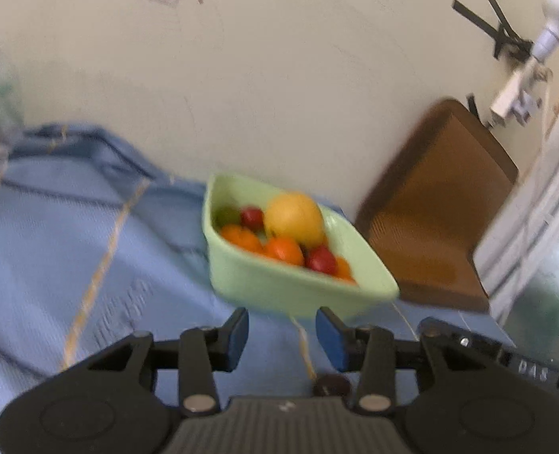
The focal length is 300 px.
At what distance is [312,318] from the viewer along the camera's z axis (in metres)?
0.235

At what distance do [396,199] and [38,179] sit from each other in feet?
1.468

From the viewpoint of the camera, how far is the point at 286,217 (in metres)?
0.287

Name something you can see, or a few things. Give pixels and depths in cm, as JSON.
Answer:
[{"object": "brown woven mat", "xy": [439, 211], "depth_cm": 44.8}, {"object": "blue cloth", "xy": [60, 250], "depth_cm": 17.1}, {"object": "pale green bowl", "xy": [299, 290], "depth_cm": 20.4}, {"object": "big yellow-orange fruit", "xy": [293, 217], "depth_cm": 28.7}, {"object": "dark plum", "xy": [331, 386], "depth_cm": 16.3}]

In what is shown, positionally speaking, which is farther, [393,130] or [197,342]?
[393,130]

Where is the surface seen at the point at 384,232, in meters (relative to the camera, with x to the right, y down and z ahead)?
(0.161, 0.007, 0.435)

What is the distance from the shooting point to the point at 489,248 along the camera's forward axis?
1.863 ft

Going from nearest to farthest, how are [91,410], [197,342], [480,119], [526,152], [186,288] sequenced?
1. [91,410]
2. [197,342]
3. [186,288]
4. [480,119]
5. [526,152]

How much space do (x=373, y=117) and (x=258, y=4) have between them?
0.199 m

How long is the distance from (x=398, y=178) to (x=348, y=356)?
0.348 meters

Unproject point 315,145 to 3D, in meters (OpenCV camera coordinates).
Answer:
(0.045, -0.101, 0.357)

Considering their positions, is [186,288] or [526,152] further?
[526,152]

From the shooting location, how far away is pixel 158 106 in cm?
28.1

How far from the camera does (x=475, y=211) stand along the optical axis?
480 mm

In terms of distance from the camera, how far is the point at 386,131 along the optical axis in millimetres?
366

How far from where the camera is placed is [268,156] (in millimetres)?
350

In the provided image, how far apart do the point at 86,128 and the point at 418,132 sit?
40.2 centimetres

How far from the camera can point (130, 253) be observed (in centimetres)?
20.4
